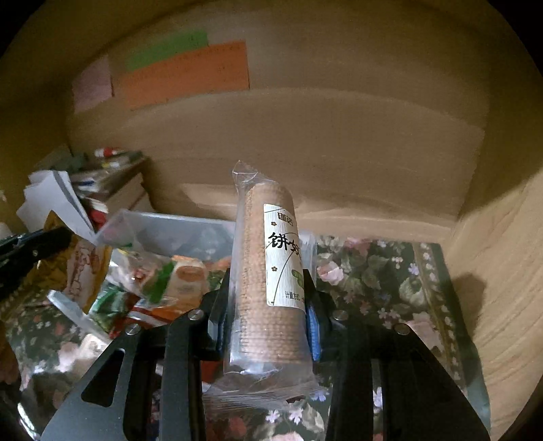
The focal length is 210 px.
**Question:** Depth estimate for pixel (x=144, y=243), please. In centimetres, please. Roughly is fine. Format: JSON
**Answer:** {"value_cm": 27}

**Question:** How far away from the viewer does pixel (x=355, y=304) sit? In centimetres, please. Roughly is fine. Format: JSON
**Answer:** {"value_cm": 20}

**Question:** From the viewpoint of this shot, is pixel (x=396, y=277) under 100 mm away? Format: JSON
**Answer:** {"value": false}

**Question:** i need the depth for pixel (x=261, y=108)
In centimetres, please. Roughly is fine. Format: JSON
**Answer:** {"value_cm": 22}

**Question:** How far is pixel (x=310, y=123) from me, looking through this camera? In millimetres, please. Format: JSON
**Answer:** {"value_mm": 214}

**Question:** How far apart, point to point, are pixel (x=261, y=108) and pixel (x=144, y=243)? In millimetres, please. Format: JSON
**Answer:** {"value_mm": 243}

